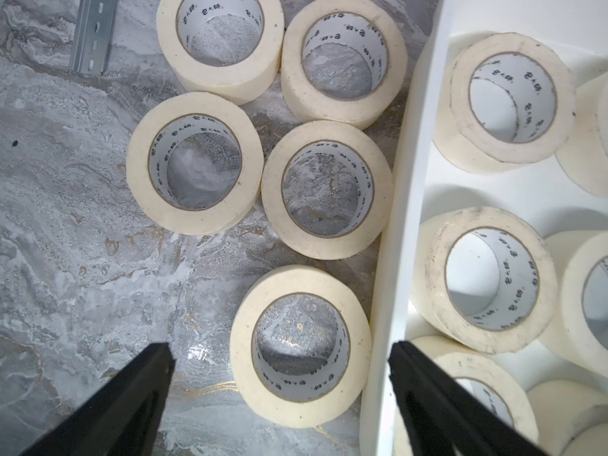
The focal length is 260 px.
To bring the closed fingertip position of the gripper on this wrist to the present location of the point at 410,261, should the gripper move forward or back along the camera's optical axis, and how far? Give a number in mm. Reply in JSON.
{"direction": "forward", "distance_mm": 69}

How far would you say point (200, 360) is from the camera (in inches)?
9.22

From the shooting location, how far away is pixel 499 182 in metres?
0.28

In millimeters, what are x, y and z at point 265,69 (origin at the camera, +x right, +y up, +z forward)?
(-35, 134, 220)

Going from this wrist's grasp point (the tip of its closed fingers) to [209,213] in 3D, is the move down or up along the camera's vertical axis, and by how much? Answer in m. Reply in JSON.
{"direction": "up", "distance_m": 0.057}

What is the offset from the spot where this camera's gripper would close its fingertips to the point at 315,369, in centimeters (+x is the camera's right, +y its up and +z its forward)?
(1.8, -7.8, 15.1)

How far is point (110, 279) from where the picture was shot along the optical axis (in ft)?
0.74

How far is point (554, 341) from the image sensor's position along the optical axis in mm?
250

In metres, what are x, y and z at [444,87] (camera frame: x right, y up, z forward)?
(0.127, 0.121, 0.241)

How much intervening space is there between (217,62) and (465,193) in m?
0.28

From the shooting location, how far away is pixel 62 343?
0.22m

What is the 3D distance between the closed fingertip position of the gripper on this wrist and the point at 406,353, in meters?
0.04

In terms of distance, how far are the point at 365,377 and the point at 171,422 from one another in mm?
177

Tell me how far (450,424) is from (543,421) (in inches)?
10.03

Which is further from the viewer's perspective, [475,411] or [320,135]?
[320,135]

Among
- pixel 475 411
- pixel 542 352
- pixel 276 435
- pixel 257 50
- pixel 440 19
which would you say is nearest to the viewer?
pixel 475 411

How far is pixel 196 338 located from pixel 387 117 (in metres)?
0.28

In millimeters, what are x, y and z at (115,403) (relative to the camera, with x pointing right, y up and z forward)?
(-50, -43, 65)

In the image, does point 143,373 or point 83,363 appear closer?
point 143,373

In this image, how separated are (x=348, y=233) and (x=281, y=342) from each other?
0.12 m

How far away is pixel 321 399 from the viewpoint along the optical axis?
0.697 ft

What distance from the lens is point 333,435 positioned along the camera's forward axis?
24.7 centimetres

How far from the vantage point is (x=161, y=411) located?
0.284 feet

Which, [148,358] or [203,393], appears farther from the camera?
[203,393]

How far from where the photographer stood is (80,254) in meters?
0.23

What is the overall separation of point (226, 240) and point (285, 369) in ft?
0.41

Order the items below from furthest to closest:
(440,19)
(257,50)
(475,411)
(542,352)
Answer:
1. (542,352)
2. (257,50)
3. (440,19)
4. (475,411)
